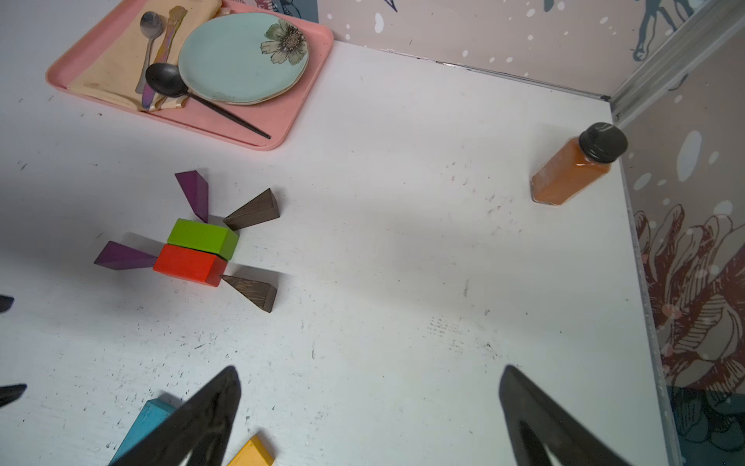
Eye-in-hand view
What is the Euclidean distance from the gripper fingertips to the green brick? Roughly is fine.

It's 29 centimetres.

How far do the arm's fingertips sit from the spice jar? Roughly is fine.

33 centimetres.

From where this photo was taken, how far away is the pink tray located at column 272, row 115? Roughly is fine.

Around 40 centimetres.

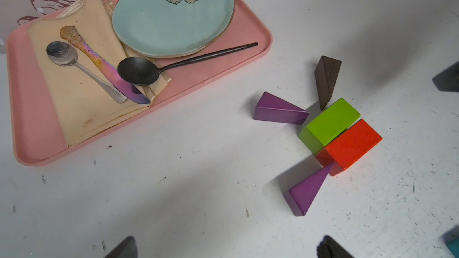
What is the Euclidean distance from the gripper fingertips to the teal plate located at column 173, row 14? Roughly is fine.

It's 35 centimetres.

How far do the arm's fingertips sit from the pink tray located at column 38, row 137? Roughly is fine.

30 centimetres.

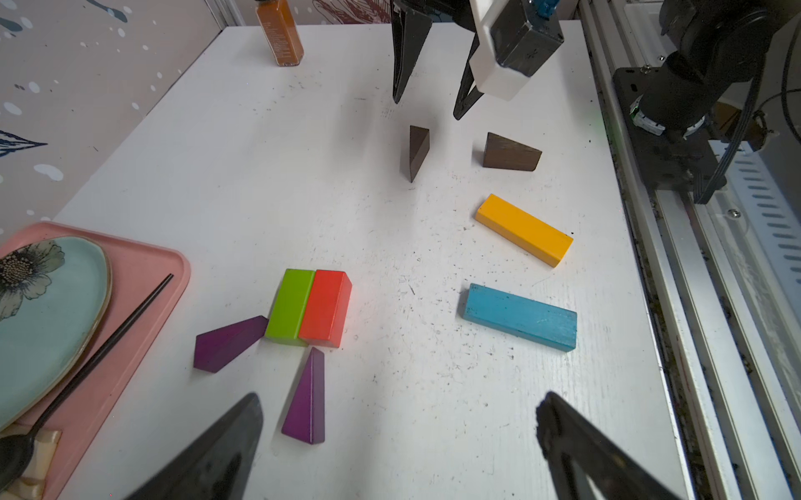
What is the Euclidean distance from the gripper fingertips to the pale green plate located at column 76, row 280? Roughly is fine.

It's 41 centimetres.

How far do the arm's fingertips sit from the yellow bar? Roughly is fine.

23 centimetres.

